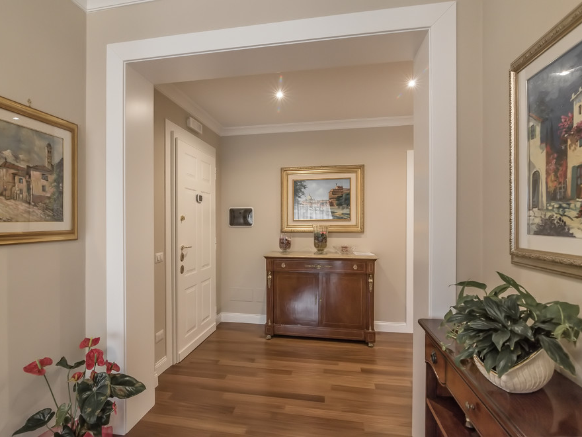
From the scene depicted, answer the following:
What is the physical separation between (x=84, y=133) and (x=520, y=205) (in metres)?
2.33

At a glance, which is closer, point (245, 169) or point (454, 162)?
point (454, 162)

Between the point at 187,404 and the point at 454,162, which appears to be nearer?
the point at 454,162

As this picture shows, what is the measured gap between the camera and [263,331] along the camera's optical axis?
3589 mm

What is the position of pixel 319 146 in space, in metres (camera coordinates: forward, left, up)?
(3.73, -0.36, 0.94)

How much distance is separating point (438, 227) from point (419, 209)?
17cm

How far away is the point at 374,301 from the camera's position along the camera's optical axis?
137 inches

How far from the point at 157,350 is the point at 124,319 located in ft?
3.14

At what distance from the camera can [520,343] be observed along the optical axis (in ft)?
2.74

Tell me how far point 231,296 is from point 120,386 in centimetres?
241

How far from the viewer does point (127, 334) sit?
1736mm

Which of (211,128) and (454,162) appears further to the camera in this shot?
(211,128)

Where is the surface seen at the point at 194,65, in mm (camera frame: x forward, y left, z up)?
(1771, 615, 967)

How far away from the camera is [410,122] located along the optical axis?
3.54 metres

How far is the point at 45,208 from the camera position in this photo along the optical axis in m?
1.50

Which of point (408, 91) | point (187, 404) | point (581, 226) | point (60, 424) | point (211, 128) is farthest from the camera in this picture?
point (211, 128)

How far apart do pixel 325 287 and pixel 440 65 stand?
95.4 inches

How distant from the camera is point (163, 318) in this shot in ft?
8.42

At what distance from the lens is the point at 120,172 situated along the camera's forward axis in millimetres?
1725

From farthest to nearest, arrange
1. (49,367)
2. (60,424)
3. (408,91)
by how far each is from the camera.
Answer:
(408,91)
(49,367)
(60,424)

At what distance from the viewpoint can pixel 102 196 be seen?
1.74 m

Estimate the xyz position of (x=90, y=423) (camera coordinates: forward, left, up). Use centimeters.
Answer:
(133, 97, -99)

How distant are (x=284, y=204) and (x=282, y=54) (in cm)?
224
